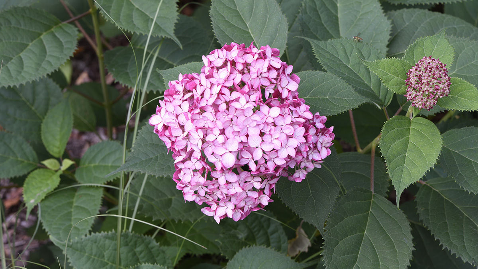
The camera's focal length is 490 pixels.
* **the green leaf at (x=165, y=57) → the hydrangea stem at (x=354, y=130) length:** 17.6 cm
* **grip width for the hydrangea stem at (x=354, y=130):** 0.4 cm
